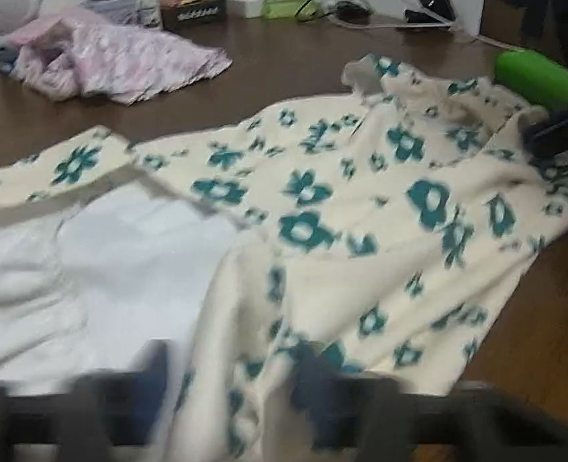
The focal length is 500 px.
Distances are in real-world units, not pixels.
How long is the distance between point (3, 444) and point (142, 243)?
0.516 feet

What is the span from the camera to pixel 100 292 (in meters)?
0.20

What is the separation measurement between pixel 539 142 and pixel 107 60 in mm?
398

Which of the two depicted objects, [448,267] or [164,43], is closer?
[448,267]

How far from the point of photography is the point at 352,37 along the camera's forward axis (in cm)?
66.0

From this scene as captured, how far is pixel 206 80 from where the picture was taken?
0.51 m

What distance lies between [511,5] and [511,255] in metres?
0.95

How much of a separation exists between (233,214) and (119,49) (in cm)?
31.6

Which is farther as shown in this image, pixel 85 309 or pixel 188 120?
pixel 188 120

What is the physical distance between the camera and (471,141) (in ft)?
1.15

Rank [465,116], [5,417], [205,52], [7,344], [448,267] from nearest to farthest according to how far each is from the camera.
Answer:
1. [5,417]
2. [7,344]
3. [448,267]
4. [465,116]
5. [205,52]

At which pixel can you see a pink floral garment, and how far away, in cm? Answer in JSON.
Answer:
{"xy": [115, 62], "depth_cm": 46.8}

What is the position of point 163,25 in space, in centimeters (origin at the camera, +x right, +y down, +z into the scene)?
(-17.9, -31.4, 70.8)

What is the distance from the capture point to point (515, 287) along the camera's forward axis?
0.24 metres

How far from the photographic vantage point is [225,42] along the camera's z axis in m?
0.64

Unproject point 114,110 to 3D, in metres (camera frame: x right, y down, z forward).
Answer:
(-0.159, -0.114, 0.449)

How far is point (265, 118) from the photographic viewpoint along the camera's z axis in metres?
0.36

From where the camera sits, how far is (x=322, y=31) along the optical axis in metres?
0.68
